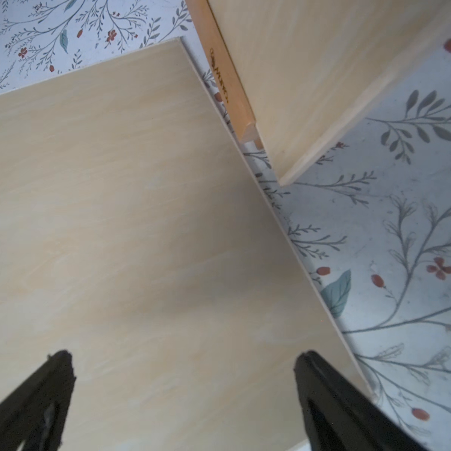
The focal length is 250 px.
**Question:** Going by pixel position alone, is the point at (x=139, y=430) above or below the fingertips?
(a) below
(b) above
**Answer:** (a) below

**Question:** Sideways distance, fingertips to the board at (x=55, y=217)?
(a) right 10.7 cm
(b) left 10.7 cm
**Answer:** (b) left 10.7 cm

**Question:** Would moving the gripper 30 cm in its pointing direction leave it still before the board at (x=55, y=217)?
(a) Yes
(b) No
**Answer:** (b) No

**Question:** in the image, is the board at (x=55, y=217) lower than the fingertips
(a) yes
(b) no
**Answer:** (b) no

